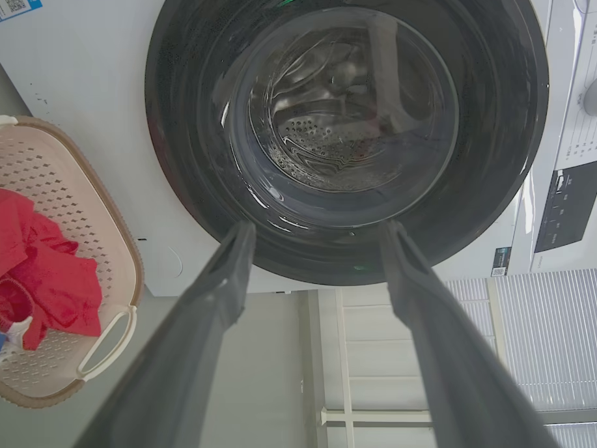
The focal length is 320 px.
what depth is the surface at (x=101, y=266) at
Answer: 520 mm.
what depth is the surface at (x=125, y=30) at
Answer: 395 mm.
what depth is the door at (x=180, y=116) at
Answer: 423 mm.
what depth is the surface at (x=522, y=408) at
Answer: 46 mm.
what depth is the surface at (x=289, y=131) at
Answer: 496 mm.
